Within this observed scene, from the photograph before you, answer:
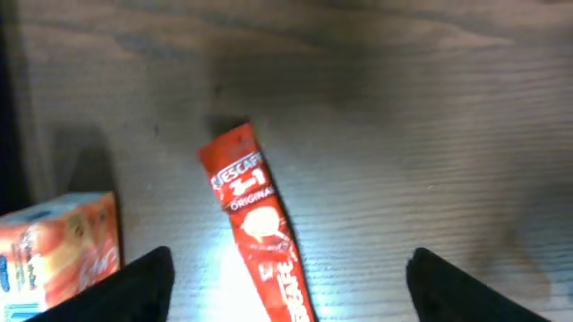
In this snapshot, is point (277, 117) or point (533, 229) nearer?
point (277, 117)

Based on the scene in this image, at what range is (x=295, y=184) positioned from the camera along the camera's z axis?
162 mm

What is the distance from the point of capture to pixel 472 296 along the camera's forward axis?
0.064 meters

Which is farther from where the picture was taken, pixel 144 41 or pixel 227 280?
pixel 227 280

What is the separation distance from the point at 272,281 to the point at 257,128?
85 mm

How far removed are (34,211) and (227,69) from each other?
10.7cm

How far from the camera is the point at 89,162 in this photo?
0.152 meters

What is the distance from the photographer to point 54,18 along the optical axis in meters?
0.141

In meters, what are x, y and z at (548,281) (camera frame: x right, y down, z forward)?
(0.165, 0.076, 0.183)

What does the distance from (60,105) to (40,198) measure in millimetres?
51

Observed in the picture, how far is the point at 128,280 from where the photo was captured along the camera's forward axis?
7.4 cm

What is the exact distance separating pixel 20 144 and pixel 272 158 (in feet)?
0.428

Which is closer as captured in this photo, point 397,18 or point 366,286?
point 397,18

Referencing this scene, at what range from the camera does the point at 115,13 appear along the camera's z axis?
5.61 inches

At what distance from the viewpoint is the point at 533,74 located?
0.533ft

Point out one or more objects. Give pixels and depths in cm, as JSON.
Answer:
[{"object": "table", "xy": [448, 106], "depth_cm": 16.2}, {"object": "sachet", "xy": [256, 216], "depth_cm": 15.4}]

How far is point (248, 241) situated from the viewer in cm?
15.7

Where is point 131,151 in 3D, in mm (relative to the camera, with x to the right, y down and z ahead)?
(-83, -5, 153)
